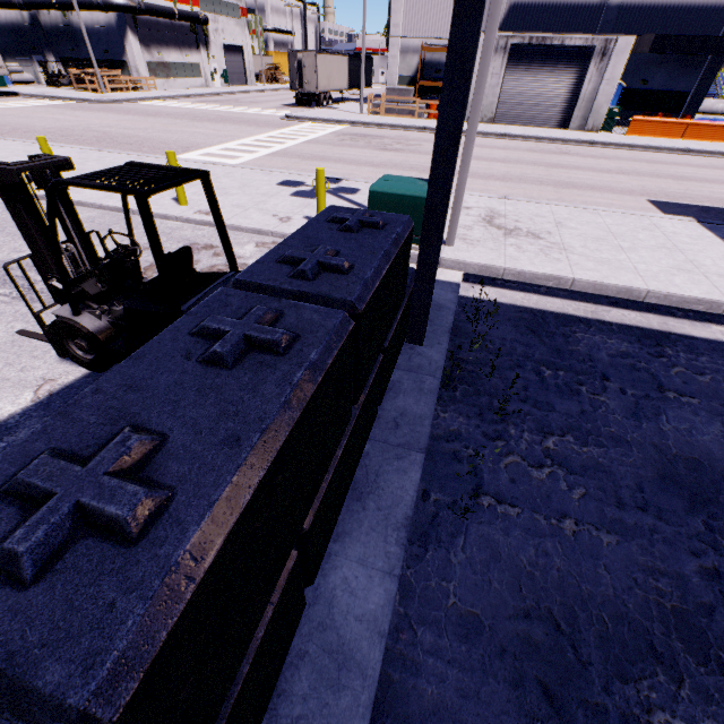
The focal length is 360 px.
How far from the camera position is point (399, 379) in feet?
15.5

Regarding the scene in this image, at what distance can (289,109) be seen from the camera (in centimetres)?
3155

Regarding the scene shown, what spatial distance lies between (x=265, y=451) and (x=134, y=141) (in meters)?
21.4

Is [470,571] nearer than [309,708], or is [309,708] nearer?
[309,708]

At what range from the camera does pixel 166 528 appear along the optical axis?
116 centimetres

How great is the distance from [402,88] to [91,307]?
30.1 metres

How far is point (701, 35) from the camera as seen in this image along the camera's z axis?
82.0 ft

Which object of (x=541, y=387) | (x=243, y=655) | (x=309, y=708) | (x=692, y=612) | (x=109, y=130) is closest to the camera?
(x=243, y=655)

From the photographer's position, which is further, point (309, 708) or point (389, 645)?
point (389, 645)

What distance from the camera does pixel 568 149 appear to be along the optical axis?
20.1 meters

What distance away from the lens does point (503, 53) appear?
23.7 meters

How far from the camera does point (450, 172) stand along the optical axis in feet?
12.6

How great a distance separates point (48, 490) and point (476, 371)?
17.1 feet

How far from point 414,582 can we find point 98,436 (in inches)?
123

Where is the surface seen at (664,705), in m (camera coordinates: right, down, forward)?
(2.39, 2.71, 2.86)

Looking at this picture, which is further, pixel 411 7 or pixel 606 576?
pixel 411 7

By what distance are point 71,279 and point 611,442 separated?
6.81 meters

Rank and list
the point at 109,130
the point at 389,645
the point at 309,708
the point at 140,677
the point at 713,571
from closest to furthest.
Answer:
the point at 140,677
the point at 309,708
the point at 389,645
the point at 713,571
the point at 109,130

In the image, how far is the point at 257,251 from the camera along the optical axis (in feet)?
24.5

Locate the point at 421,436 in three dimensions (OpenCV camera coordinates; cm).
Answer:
(66, 82, 400)

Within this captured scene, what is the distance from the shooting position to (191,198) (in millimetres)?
9617

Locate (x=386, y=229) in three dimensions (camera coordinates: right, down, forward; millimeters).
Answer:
(226, -1238, 3371)

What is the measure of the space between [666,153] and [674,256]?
19.1 meters
